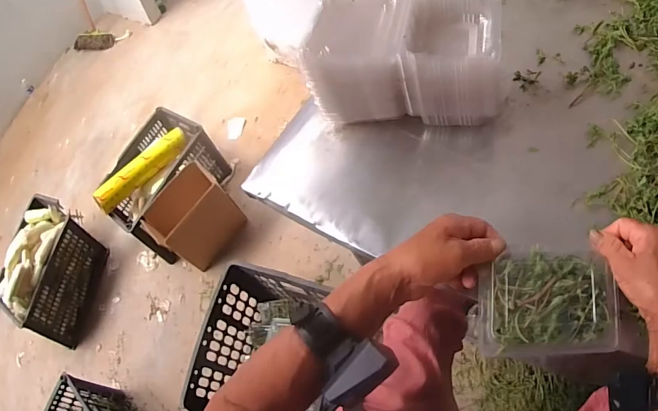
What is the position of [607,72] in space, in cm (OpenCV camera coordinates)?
(39.6, -19.2, 51.2)

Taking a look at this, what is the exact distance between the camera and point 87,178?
2.052 metres

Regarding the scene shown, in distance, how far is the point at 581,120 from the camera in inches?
19.54

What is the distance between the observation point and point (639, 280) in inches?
12.13

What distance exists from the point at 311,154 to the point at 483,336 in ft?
1.060

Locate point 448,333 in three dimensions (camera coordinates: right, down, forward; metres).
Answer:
(0.174, 0.201, 0.636)

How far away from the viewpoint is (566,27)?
0.590 meters

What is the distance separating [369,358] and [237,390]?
0.399 feet

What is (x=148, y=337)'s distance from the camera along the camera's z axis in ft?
4.914

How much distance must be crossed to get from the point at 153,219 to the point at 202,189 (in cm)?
21.9

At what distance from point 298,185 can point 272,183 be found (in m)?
0.038

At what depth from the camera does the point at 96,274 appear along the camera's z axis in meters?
1.641

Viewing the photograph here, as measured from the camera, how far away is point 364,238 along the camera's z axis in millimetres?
515

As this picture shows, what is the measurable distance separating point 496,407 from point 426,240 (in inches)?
34.92

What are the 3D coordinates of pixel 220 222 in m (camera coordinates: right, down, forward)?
(-0.375, 0.064, 1.454)

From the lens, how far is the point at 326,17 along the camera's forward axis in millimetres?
531

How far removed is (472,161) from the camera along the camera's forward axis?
53.0 cm
